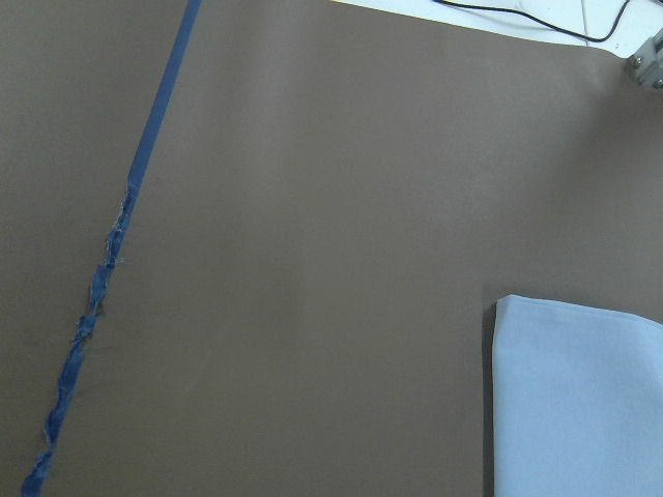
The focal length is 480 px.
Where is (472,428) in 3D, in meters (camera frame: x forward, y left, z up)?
(0.284, -0.083, -0.104)

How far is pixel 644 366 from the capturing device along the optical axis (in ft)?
1.021

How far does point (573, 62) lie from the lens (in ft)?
1.326

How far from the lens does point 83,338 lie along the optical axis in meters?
0.275

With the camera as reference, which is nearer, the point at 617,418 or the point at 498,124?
the point at 617,418

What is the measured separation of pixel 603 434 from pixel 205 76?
1.171 feet

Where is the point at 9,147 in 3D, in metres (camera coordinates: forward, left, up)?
(0.313, 0.210, 0.068)

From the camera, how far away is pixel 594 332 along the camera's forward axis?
0.316 meters

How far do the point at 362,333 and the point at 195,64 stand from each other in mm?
231

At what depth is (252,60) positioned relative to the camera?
36.3 cm

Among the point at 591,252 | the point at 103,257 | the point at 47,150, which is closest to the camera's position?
the point at 103,257

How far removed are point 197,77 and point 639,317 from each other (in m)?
0.352

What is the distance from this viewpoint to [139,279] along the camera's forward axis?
29.2 centimetres

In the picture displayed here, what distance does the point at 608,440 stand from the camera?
290 mm

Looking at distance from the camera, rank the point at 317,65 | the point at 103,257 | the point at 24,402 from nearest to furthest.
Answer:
the point at 24,402 → the point at 103,257 → the point at 317,65

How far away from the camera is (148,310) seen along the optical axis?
0.938ft

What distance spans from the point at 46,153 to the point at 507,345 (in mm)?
323

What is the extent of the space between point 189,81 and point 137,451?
0.249 m

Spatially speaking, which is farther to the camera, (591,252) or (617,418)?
(591,252)

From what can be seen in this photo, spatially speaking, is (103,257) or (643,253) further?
(643,253)

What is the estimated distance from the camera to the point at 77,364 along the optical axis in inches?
10.62

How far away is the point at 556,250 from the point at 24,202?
353mm

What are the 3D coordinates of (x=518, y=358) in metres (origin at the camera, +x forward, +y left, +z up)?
(0.303, -0.117, -0.068)
